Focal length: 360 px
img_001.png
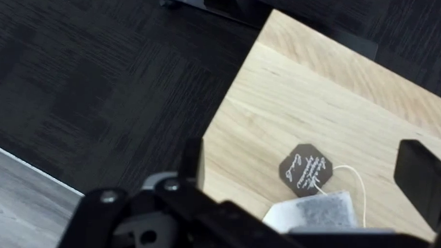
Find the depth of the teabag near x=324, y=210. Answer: It's about 20.5 centimetres away.
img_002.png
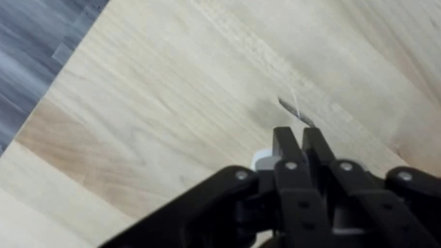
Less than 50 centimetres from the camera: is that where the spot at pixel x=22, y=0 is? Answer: no
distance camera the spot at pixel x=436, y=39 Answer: Its depth is about 22.1 centimetres.
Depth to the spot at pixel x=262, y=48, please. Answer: Around 22.9 centimetres.
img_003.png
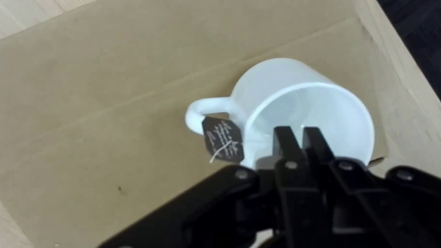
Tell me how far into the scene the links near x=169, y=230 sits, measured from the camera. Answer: It's about 9.4 centimetres away.
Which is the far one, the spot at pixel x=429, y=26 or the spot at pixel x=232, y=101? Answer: The spot at pixel x=429, y=26 is deeper.
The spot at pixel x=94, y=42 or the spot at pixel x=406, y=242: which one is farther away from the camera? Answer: My answer is the spot at pixel x=94, y=42.
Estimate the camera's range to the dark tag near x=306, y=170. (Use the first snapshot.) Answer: Close to 21.5 centimetres.
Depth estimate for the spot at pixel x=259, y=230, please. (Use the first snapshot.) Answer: Its depth is about 8.8 centimetres.
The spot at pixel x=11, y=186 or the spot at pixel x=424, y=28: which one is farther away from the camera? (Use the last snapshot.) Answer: The spot at pixel x=424, y=28, by depth.
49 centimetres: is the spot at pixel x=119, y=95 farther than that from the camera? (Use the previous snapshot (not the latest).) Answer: no
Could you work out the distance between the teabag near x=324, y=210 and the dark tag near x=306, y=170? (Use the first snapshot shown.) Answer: 2.5 centimetres or so.
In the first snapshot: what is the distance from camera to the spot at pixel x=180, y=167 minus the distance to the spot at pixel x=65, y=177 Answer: About -92.9 centimetres.
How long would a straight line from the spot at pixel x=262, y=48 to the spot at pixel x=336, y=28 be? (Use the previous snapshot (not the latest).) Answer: My estimate is 4.8 centimetres.
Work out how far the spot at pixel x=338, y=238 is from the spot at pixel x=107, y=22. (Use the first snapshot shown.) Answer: Just about 112.7 centimetres.
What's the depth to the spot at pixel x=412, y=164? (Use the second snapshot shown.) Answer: Depth: 25.3 centimetres.
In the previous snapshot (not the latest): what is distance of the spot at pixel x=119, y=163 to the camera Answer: 26.3 centimetres.
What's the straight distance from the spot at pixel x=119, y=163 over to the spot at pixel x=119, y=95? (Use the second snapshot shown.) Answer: The distance is about 5.2 centimetres.
